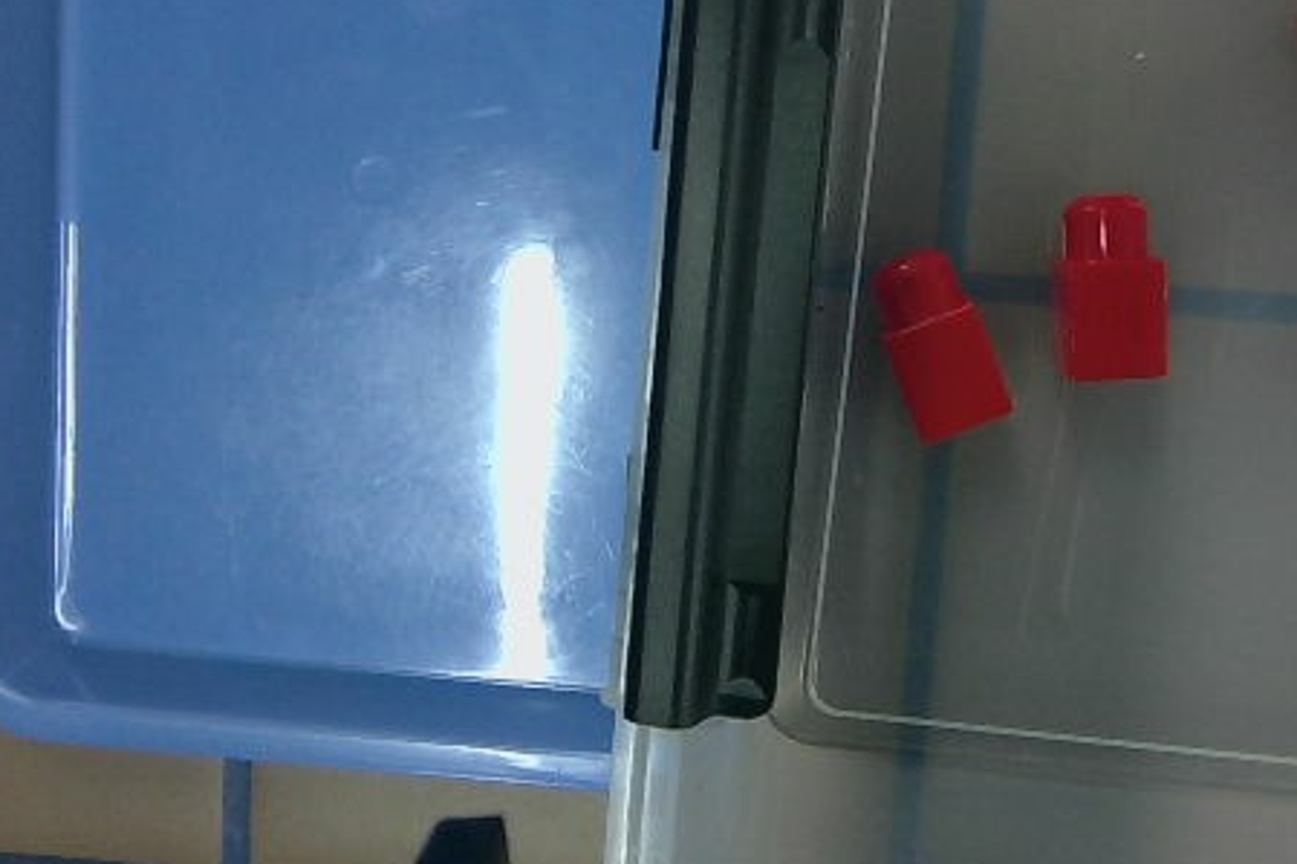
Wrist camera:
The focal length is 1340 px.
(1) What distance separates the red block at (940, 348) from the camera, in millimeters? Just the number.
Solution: 417
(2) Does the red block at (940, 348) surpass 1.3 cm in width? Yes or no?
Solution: Yes
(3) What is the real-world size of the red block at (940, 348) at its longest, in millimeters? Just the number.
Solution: 58
